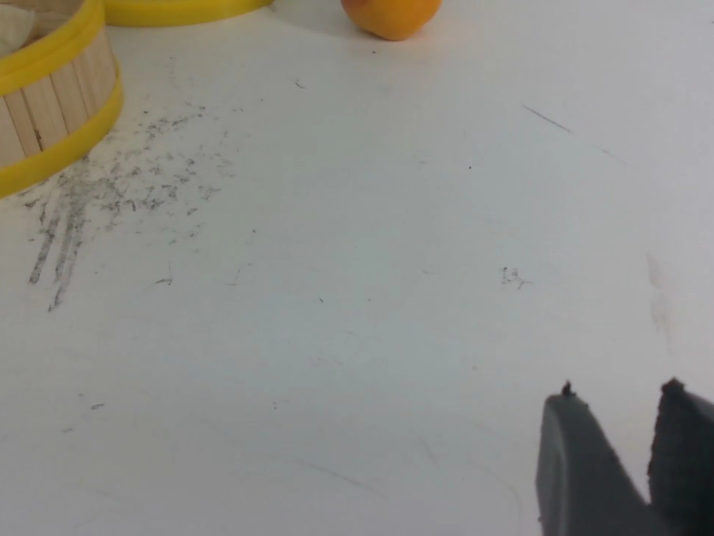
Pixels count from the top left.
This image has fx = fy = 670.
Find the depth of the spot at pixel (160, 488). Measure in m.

0.242

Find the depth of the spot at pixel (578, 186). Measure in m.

0.372

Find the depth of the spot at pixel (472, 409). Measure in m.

0.266

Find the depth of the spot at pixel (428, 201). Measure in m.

0.364

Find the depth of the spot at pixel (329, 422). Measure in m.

0.262

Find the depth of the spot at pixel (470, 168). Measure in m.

0.386

